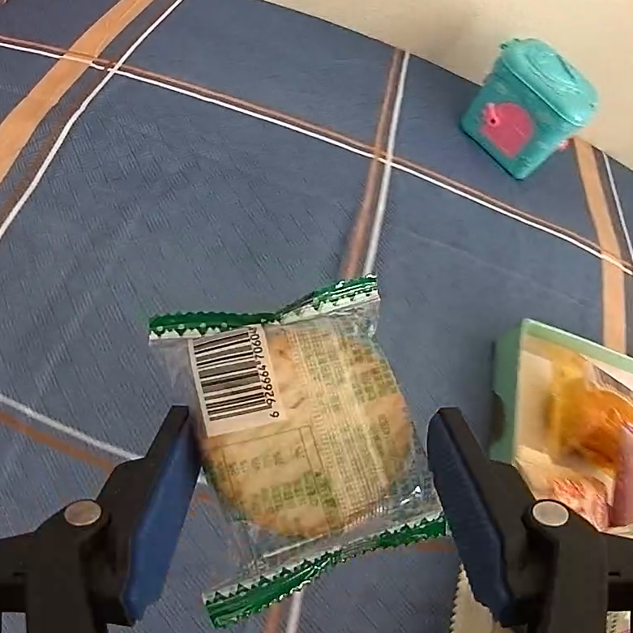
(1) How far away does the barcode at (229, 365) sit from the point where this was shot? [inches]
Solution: 4.2 inches
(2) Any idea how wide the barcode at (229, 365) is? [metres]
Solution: 0.016 metres
